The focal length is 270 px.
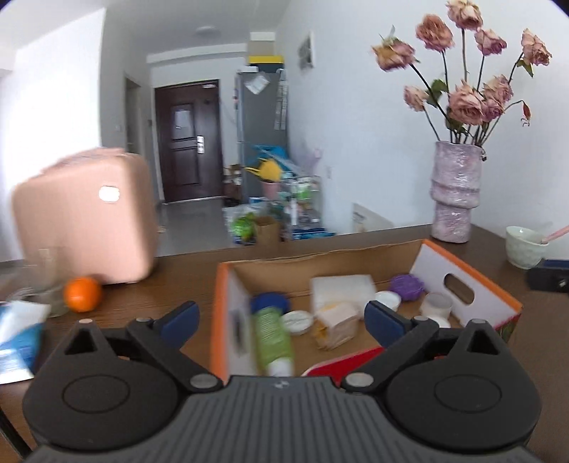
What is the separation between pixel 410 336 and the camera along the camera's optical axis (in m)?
0.080

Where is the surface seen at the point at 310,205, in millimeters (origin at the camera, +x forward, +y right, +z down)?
(2135, 222, -261)

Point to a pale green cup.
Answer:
[525,246]

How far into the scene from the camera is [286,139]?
9.539 ft

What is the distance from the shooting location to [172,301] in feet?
1.285

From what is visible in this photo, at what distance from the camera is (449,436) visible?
3.4cm

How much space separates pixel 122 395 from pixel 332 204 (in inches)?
75.09

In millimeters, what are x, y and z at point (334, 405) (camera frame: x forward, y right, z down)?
(50, 11, 37)

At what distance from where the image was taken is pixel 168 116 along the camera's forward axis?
154.84 inches

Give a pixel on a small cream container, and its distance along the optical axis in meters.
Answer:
(436, 306), 0.306 meters

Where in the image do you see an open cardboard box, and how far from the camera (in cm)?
(473, 281), 28.8 cm

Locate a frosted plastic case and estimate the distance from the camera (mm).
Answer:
(341, 287), 341 mm

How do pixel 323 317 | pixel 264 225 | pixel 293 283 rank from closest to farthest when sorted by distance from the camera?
pixel 323 317 < pixel 293 283 < pixel 264 225

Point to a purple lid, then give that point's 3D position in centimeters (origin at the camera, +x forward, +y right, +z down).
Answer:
[407,287], at (36.1, 18.5, 7.3)

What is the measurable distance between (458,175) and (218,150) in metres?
4.368

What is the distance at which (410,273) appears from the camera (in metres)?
0.419

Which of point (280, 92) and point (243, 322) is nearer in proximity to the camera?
point (243, 322)

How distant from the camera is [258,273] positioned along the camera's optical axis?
37.3 centimetres

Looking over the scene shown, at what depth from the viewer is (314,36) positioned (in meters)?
1.674

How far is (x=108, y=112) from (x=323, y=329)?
3.006 metres

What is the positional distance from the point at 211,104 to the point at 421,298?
461.7 centimetres

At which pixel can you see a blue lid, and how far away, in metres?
(270, 303), 0.353 metres
